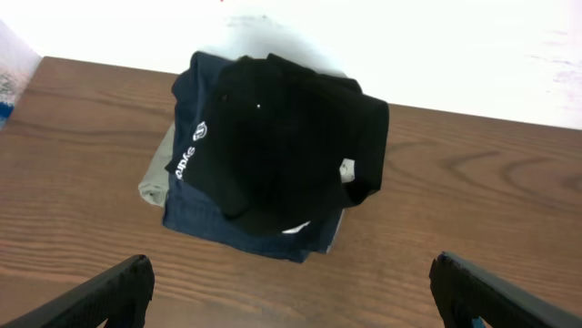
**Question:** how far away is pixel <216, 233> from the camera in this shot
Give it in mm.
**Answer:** 366 millimetres.

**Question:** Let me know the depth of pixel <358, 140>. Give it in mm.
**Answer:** 342 millimetres.

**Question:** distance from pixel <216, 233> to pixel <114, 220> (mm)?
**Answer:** 175 millimetres.

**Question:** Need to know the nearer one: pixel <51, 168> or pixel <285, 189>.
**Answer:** Pixel <285, 189>.

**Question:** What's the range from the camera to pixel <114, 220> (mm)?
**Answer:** 425 millimetres.

